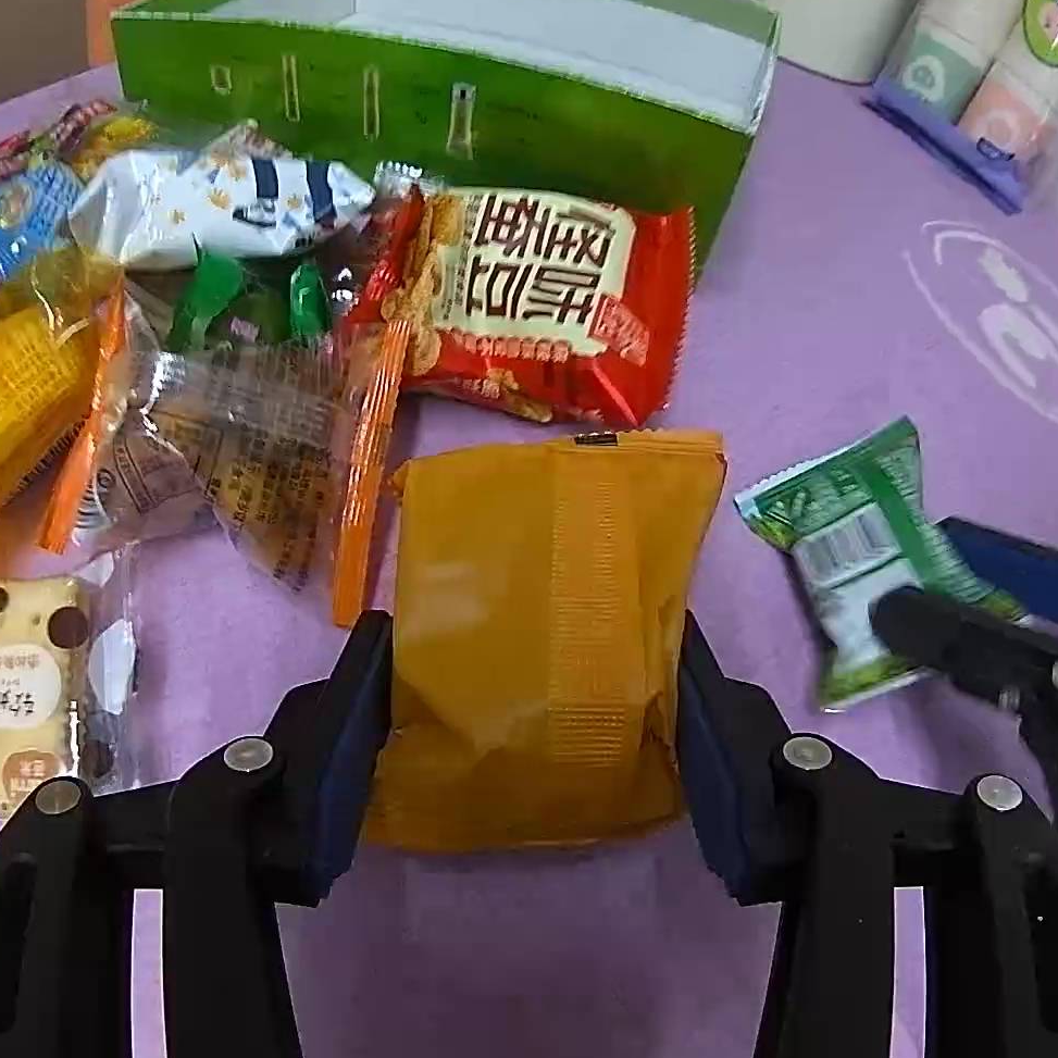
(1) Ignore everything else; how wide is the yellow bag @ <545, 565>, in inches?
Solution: 1.8
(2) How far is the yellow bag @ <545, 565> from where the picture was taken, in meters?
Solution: 0.107
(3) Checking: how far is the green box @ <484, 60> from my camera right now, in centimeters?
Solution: 18.7
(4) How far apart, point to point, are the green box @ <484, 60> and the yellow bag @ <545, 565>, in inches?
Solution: 6.5
